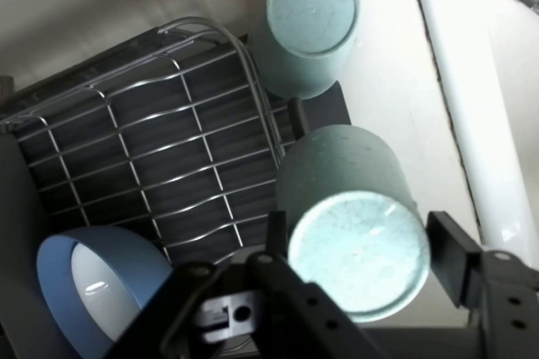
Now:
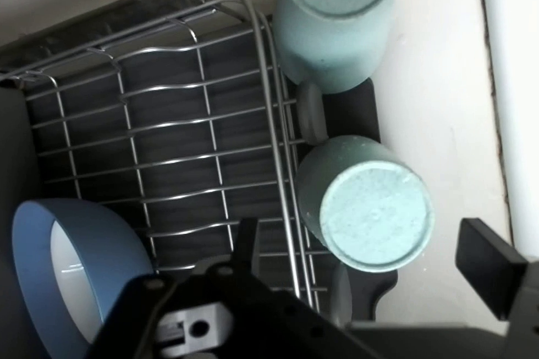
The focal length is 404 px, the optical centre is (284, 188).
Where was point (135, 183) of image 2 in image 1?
[139, 202]
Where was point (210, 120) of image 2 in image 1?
[203, 136]
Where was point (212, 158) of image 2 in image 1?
[210, 169]
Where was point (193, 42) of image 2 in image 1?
[176, 69]
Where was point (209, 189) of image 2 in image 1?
[213, 196]
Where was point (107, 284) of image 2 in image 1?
[145, 294]
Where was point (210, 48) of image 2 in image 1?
[192, 72]
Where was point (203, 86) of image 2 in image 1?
[192, 107]
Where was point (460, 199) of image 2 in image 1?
[425, 169]
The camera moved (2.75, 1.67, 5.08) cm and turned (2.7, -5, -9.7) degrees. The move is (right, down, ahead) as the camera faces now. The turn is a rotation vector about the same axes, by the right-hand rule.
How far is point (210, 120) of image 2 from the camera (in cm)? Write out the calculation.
In image 1: (203, 136)
Lens distortion: small
With the camera's turn undone = (203, 136) rotated by (-2.7, 5, 9.7) degrees = (247, 146)
Shift in x = 247 - 210 = 37 px
Pixels from centre = 247 - 284 = -37 px
Depth = (focal length * move right - pixels from centre * move ahead) / shift = (404 * 2.75 - (-37) * 5.08) / 37 = (1111 - (-187.96)) / 37 = 1298.96 / 37 = 35.1 cm
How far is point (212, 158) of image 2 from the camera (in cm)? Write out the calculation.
In image 1: (210, 169)
Lens distortion: small
With the camera's turn undone = (210, 169) rotated by (-2.7, 5, 9.7) degrees = (248, 179)
Shift in x = 248 - 212 = 36 px
Pixels from centre = 248 - 284 = -36 px
Depth = (focal length * move right - pixels from centre * move ahead) / shift = (404 * 2.75 - (-36) * 5.08) / 36 = (1111 - (-182.88)) / 36 = 1293.88 / 36 = 35.9 cm
